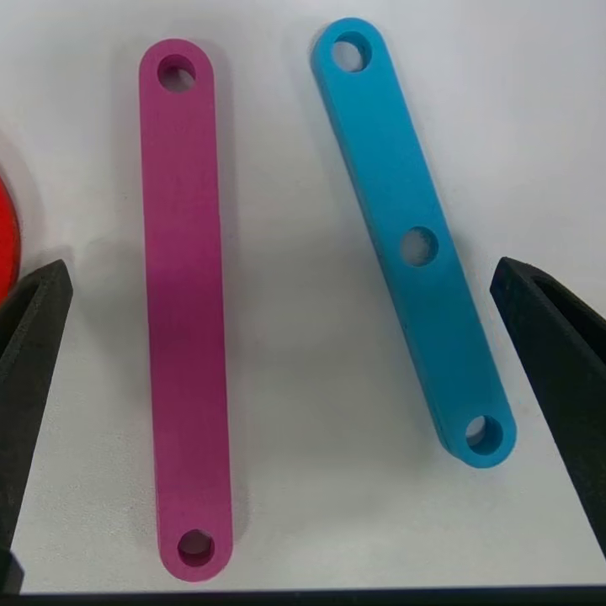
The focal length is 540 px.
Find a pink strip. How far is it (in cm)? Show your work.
Location: (184, 280)
Edges: (147, 311), (222, 308)
Apparent size = sqrt((222 - 147)^2 + (311 - 308)^2) = 75 px
Real size ≈ 1.7 cm
Distance = focal length * real size / apparent size = 540 * 1.7 / 75 = 12.2 cm
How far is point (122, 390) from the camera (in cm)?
13.3
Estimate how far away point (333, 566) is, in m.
0.138
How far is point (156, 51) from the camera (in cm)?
12.6
